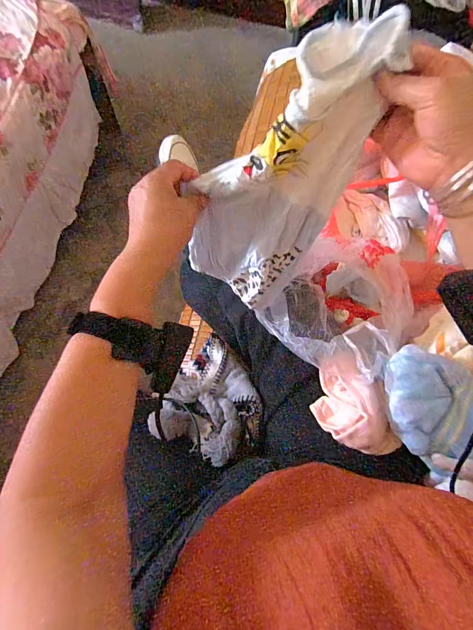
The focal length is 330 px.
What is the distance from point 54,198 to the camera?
47.16 inches

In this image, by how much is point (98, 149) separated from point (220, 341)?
120.0 centimetres

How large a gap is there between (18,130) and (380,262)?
1089 millimetres

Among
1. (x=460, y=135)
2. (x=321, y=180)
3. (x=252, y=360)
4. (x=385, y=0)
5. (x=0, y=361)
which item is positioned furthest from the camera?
(x=0, y=361)

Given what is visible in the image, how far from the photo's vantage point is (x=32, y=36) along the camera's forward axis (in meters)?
1.030

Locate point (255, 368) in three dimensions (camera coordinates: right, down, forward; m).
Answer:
(0.033, 0.092, 0.572)

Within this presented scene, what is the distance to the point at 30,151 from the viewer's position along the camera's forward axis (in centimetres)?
104.1

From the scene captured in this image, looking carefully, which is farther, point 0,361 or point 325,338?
point 0,361

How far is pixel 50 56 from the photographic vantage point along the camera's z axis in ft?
3.420

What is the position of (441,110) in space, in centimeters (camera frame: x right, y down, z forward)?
(15.4, -15.4, 24.9)

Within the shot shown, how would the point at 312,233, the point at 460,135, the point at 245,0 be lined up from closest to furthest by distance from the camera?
the point at 460,135
the point at 312,233
the point at 245,0

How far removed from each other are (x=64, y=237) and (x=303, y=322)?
116.2 centimetres

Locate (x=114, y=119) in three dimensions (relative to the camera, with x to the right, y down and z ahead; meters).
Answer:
(-0.539, -0.862, 1.461)

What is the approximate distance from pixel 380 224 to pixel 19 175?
41.41 inches

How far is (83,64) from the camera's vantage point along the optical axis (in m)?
1.226

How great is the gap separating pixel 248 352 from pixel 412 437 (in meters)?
0.283

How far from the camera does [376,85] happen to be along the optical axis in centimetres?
27.8

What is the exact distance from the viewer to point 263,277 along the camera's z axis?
44.0 cm

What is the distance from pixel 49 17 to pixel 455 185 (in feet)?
4.533

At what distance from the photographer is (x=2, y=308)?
3.470 feet

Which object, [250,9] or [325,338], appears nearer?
[325,338]

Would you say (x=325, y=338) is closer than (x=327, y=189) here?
No

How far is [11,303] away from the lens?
1092 mm
